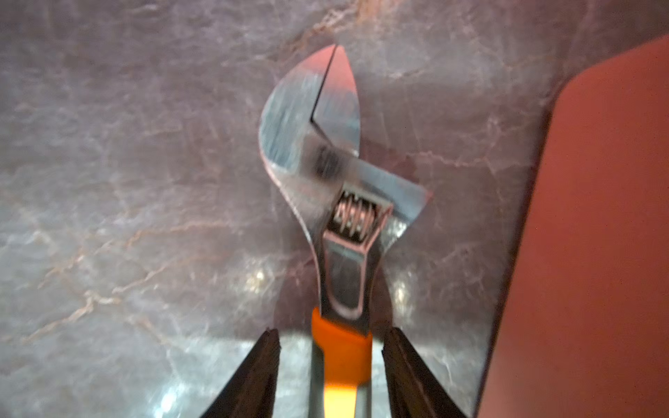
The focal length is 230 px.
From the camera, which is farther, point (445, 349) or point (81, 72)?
point (445, 349)

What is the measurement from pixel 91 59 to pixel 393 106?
0.330 feet

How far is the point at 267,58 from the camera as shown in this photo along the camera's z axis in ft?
0.25

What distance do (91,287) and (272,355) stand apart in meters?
0.08

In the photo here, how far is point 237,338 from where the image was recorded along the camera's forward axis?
0.332ft

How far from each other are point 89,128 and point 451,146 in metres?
0.13

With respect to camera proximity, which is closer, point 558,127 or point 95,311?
point 558,127

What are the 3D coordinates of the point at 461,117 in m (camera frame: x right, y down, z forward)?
(0.043, -0.028, 0.079)

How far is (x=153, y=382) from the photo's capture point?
0.354 feet

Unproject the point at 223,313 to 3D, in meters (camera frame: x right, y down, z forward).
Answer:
(-0.046, 0.042, 0.099)

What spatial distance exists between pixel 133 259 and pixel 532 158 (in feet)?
0.51

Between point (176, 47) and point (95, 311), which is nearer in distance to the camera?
point (176, 47)

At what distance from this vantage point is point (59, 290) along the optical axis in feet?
0.32

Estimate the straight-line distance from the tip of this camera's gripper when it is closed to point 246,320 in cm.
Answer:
3.7

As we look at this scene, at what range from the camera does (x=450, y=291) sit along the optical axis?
94 millimetres

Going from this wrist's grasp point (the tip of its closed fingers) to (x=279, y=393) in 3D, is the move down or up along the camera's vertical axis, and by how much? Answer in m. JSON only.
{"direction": "down", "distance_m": 0.030}

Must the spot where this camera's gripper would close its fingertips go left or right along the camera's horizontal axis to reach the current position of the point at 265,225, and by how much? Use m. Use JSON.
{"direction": "left", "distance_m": 0.025}

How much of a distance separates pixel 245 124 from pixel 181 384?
0.11 m

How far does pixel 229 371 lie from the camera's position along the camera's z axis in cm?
10.6

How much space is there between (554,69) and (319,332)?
114 millimetres

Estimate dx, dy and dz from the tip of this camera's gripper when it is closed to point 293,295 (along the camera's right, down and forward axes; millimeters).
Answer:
(-16, -17, 1)

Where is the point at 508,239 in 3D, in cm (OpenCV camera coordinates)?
(6.6, 1.1, 8.8)

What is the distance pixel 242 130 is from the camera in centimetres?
8.1

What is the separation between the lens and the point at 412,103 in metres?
0.08

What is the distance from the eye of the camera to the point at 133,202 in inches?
3.47
